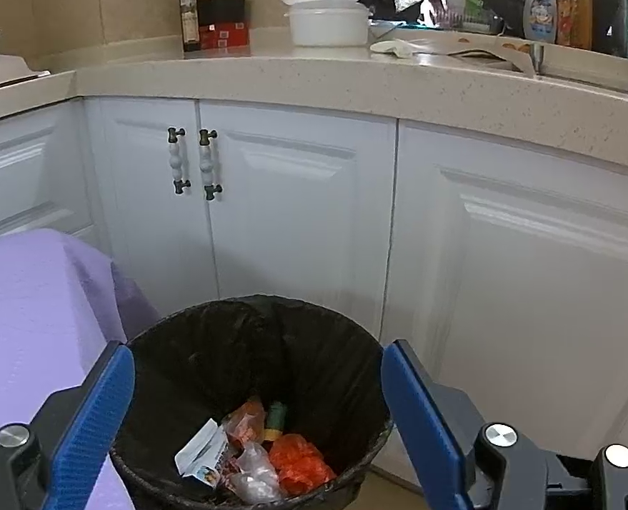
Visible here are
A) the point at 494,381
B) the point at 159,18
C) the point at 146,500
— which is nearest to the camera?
the point at 146,500

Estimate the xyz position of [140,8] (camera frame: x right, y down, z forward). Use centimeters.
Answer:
(-43.1, -63.6, 93.8)

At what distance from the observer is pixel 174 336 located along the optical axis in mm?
455

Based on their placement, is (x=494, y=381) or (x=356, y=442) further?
(x=494, y=381)

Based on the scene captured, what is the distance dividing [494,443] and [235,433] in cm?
42.1

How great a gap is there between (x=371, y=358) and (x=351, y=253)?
0.709 ft

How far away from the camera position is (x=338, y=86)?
1.570 feet

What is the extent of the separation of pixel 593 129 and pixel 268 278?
53.7 cm

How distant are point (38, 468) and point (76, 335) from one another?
0.293 m

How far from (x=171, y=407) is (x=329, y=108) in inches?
15.19

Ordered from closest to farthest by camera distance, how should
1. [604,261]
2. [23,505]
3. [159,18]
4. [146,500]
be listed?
[23,505] → [146,500] → [604,261] → [159,18]

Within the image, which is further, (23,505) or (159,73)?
(159,73)

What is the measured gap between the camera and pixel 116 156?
33.15 inches

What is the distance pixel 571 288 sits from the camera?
1.404ft

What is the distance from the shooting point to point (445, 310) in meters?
0.548

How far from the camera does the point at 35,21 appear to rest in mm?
1053

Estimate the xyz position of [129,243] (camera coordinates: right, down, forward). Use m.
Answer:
(-0.423, -0.024, 0.954)

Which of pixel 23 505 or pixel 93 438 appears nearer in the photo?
pixel 23 505

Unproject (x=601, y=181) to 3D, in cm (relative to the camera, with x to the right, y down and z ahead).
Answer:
(28.5, -6.7, 36.1)

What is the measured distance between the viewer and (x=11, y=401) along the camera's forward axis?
0.237 meters

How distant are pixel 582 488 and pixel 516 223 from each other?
420 millimetres

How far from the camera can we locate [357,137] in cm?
52.2

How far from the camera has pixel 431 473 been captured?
83 mm
